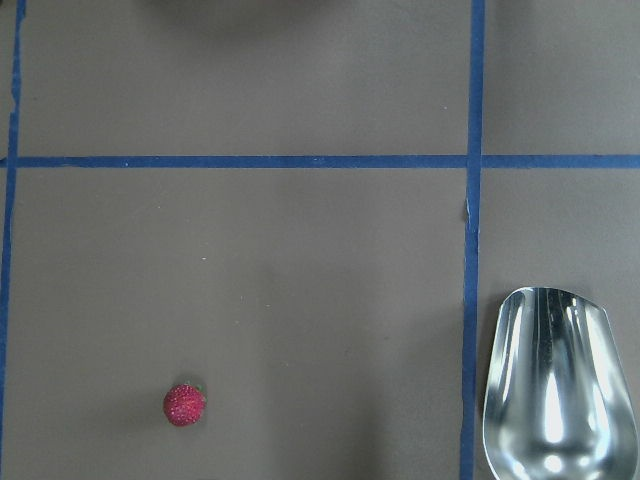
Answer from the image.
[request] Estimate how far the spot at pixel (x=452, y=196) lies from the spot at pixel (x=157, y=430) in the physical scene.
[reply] 0.307 m.
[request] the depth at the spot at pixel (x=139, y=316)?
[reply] 0.392 m.
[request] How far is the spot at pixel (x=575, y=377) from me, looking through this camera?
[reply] 0.322 m.
